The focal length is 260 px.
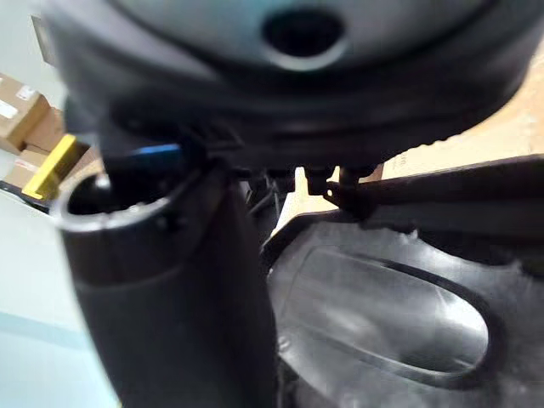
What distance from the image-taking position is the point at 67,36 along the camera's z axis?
0.044 m

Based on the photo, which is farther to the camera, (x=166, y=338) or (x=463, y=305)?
(x=463, y=305)

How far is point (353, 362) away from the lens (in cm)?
14.2

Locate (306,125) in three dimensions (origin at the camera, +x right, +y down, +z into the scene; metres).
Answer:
(0.006, -0.018, 0.055)

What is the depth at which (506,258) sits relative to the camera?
11.4 cm

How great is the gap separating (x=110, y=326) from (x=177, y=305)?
0.053 ft

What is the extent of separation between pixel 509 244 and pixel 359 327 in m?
0.085

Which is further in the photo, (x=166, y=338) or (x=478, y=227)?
(x=478, y=227)

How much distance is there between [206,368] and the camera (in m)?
0.064

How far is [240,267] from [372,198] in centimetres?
10.1

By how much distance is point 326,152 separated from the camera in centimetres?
6.4

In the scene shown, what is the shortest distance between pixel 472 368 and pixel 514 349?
1.8 centimetres

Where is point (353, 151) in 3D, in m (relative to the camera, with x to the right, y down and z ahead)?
(0.019, -0.014, 0.063)

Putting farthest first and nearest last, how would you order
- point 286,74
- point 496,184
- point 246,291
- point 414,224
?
point 414,224
point 496,184
point 246,291
point 286,74

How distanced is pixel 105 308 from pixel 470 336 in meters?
0.137

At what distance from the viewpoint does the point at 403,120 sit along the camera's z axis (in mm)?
54

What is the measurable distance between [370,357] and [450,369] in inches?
1.50

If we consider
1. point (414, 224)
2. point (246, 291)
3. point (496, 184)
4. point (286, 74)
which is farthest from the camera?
point (414, 224)

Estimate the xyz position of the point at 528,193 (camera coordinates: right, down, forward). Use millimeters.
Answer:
(92, -6, 92)

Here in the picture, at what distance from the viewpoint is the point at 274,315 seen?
0.276ft

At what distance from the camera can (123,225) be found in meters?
0.050

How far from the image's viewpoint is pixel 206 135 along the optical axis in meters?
0.058

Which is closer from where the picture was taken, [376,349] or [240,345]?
[240,345]
